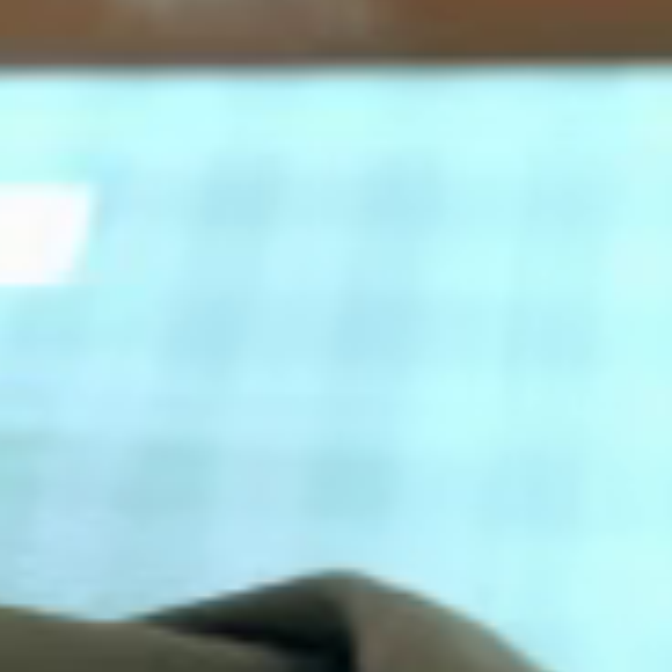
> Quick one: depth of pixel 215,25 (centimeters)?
Roughly 78.9 centimeters from the viewpoint.
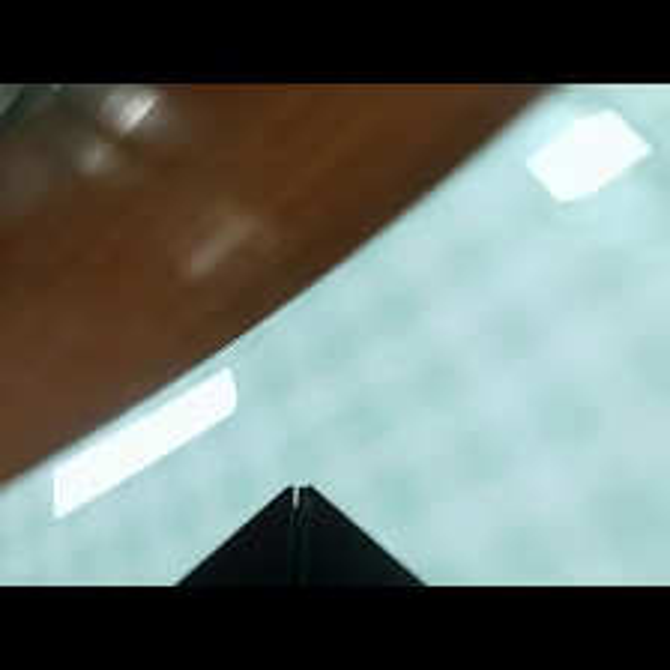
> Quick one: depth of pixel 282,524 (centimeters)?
Roughly 16.7 centimeters from the viewpoint.
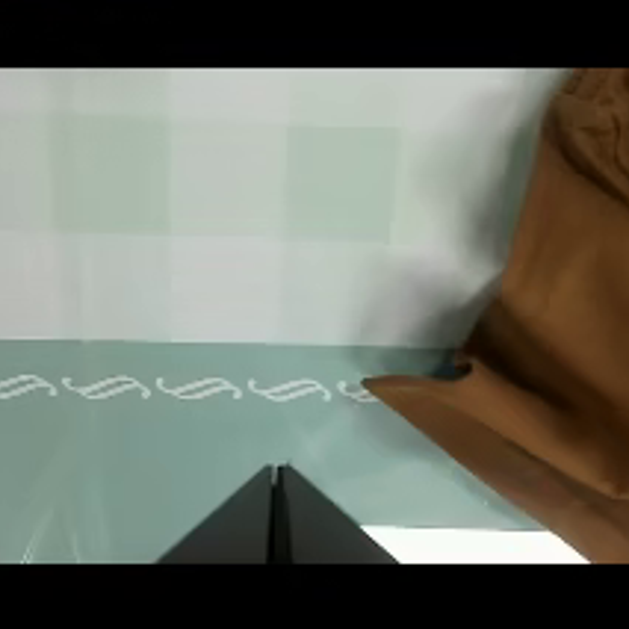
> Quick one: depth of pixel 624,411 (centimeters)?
Roughly 30.2 centimeters from the viewpoint.
